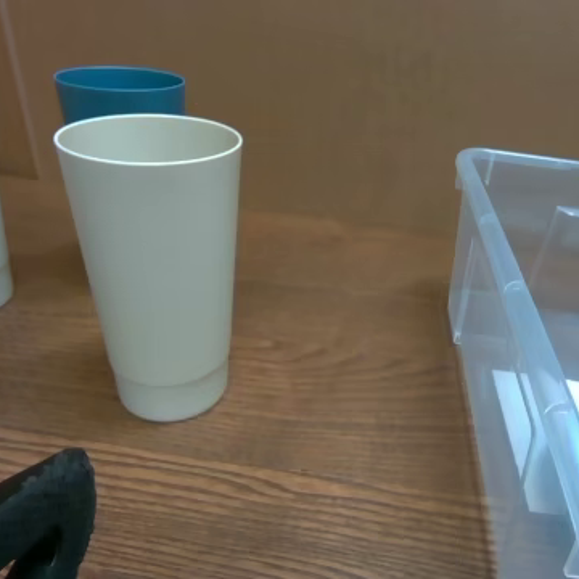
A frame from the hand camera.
how much the gripper must go left-right, up-down and front-back for touching the blue cup at pixel <100, 97> in cm?
16.9 to the left, 3.6 up, 29.5 forward
